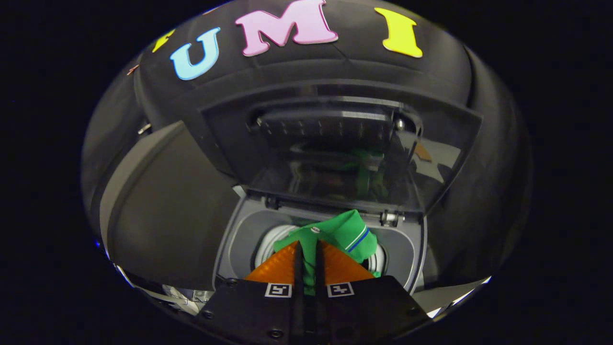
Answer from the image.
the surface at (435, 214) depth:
217 mm
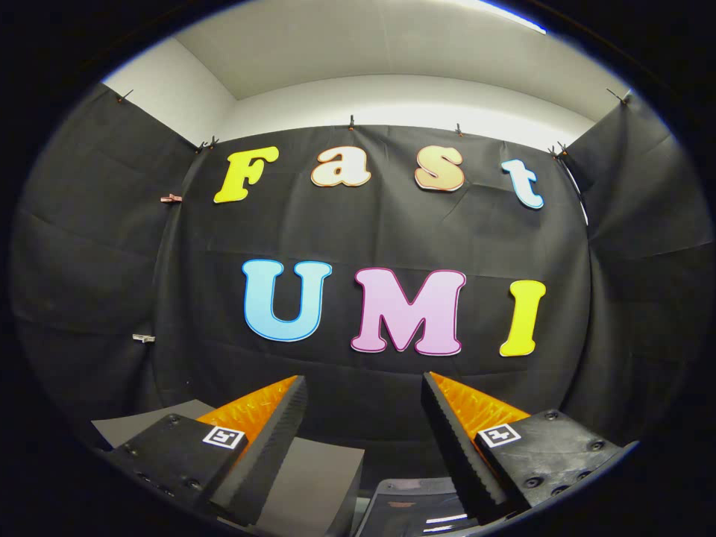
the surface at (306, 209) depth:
799 mm
